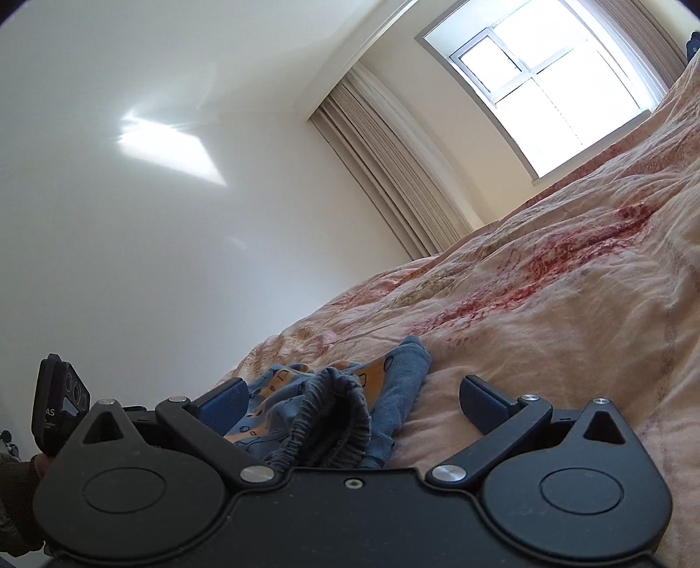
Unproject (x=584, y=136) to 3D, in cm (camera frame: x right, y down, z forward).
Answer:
(214.4, -153.2, 218.7)

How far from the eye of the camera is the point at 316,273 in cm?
224.6

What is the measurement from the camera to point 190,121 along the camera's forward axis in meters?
2.010

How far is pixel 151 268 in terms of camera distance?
1509mm

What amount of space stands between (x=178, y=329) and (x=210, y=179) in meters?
1.083

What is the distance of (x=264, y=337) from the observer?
5.923ft

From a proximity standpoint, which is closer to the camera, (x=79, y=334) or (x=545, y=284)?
(x=545, y=284)

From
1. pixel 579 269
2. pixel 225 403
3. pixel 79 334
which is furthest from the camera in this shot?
pixel 79 334

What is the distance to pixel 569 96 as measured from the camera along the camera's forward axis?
6.938 ft

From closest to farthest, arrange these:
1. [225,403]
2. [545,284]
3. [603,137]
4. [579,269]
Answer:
[225,403], [579,269], [545,284], [603,137]

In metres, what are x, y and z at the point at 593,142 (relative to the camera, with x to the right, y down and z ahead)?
(1.834, -1.216, 1.782)

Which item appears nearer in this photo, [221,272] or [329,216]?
[221,272]

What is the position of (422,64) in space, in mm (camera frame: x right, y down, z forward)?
(602, -2077, 2265)

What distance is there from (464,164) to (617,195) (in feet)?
8.549

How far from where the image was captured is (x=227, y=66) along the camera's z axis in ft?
6.009

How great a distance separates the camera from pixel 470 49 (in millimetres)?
2455

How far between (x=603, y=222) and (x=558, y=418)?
7.86 inches

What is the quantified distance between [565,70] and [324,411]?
139.50 inches

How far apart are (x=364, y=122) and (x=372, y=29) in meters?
0.927

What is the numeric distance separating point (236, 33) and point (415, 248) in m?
2.381

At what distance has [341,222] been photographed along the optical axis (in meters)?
2.615

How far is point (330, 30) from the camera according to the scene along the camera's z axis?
2.036m

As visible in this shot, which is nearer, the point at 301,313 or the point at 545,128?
the point at 301,313
